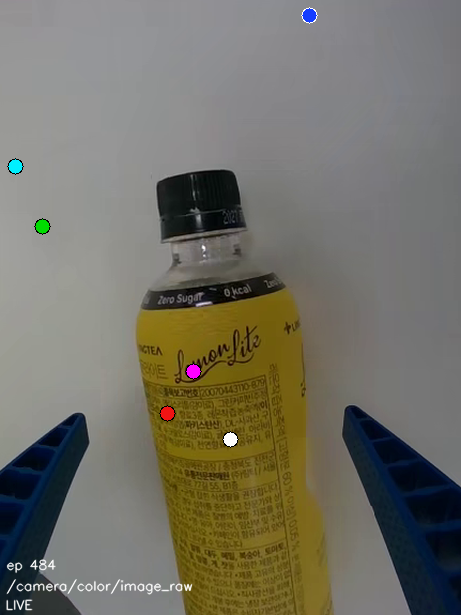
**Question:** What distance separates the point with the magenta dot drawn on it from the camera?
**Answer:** Approx. 5.4in

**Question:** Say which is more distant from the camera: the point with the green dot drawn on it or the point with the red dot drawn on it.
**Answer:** The point with the green dot drawn on it

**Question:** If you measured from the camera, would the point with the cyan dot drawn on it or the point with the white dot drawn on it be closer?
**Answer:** The point with the white dot drawn on it

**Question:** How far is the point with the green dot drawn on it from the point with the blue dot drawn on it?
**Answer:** Approx. 6.2in

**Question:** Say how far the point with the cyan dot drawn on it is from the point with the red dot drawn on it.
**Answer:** Approx. 6.3in

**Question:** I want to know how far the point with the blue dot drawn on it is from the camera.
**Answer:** Approx. 6.0in

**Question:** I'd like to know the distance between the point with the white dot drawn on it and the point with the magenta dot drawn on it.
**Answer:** Approx. 1.0in

